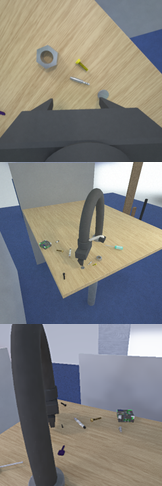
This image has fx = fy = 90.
Q1. Less than 9 centimeters from the camera: is that where the plug at <78, 80> is? Yes or no?
A1. no

Q2. Which is nearer to the camera, would you say: the bolt at <81, 64> or the coin at <103, 94>?
A2. bolt

Q3. Find the depth of the nut at <41, 58>. (in centimeters) A rough figure will do. Leave out the unit.
A3. 14

